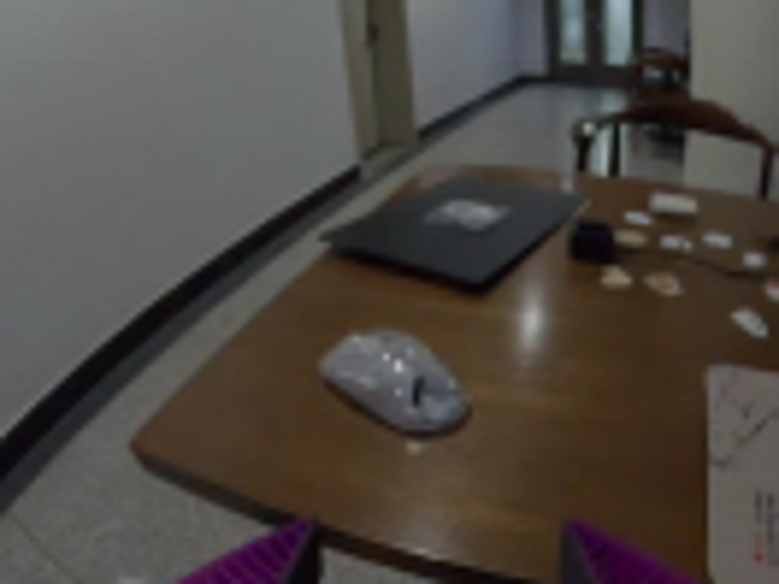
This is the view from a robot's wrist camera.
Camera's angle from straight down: 60 degrees
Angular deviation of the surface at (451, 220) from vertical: 88 degrees
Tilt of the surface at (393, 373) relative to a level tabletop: 13 degrees
